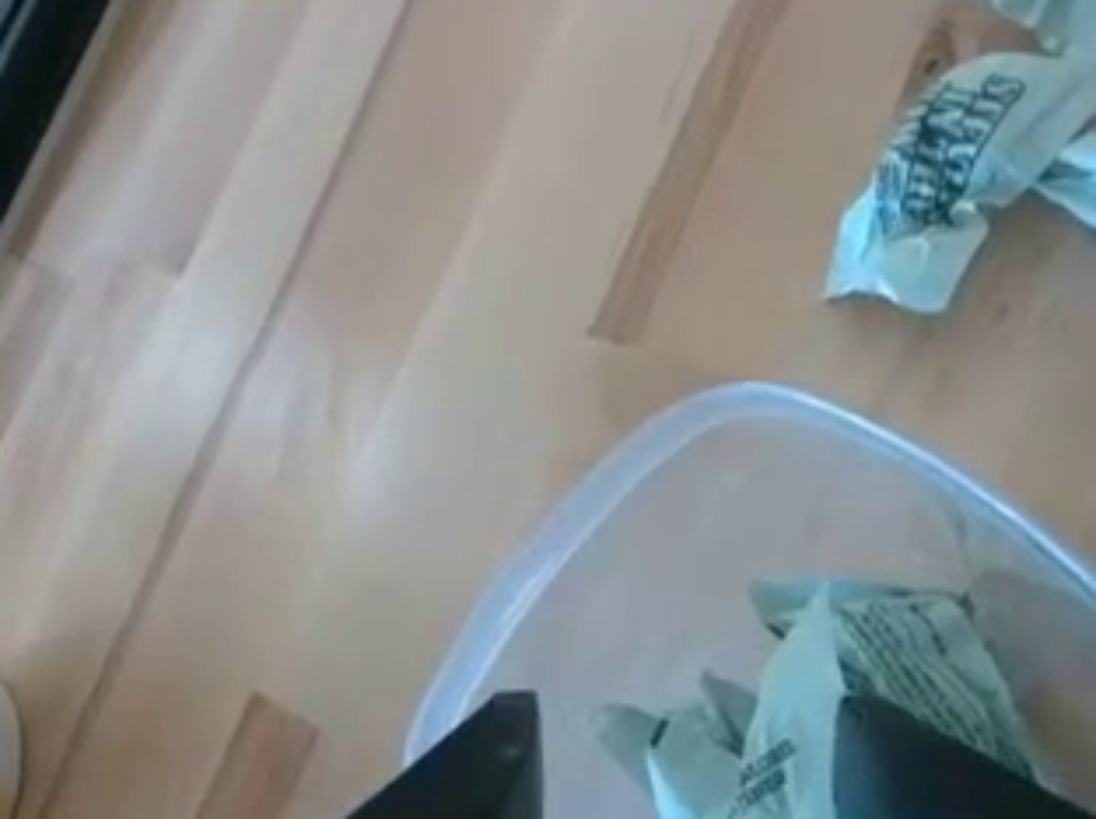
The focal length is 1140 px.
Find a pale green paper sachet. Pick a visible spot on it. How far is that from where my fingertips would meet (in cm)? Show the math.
Where the fingertips would meet: at (693, 743), depth ≈ 11.0 cm
Pale green paper sachet: at (1010, 103), depth ≈ 18.3 cm
Forward = object depth − fingertip depth = 18.3 − 11.0 = 7.3 cm
Right of the fingertips ≈ 5.8 cm
Down from the fingertips ≈ -9.1 cm
Total distance = √(forward² + right² + down²) = √(7.3² + 5.8² + (-9.1)²) = 13.0 cm
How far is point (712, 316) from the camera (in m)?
0.218
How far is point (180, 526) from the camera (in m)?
0.275
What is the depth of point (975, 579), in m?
0.179
